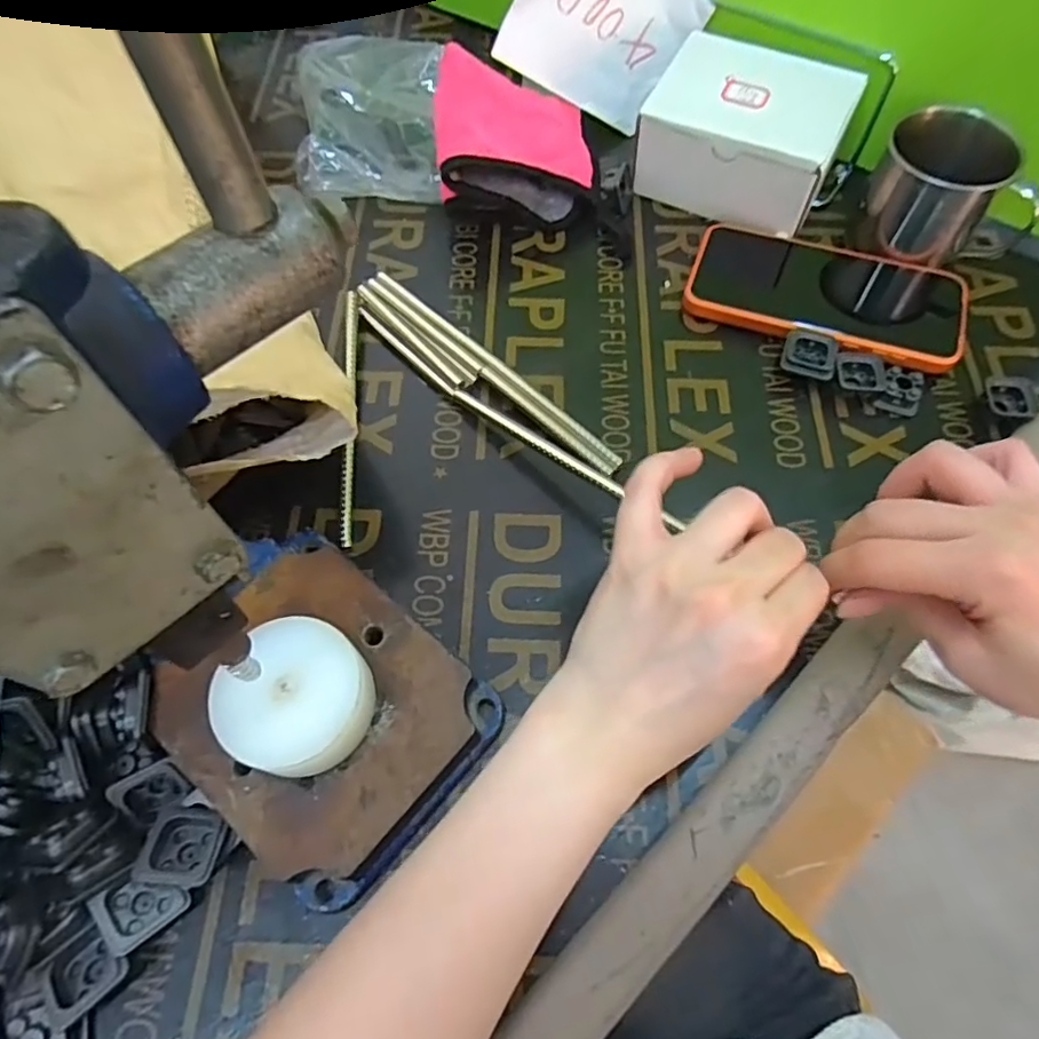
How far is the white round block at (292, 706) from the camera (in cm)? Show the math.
Edges: (207, 697), (376, 697)
True span ≈ 6.9 cm
Apparent span = 376 − 207 = 169 px
Focal length ≈ 670 px
Depth = focal length × true span ÷ apparent span = 670 × 6.9 ÷ 169 = 27.4 cm
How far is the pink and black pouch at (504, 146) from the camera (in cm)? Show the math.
Edges: (451, 42), (451, 201)
True span ≈ 11.0 cm
Apparent span = 201 − 42 = 159 px
Depth = focal length × true span ÷ apparent span = 670 × 11.0 ÷ 159 = 46.4 cm
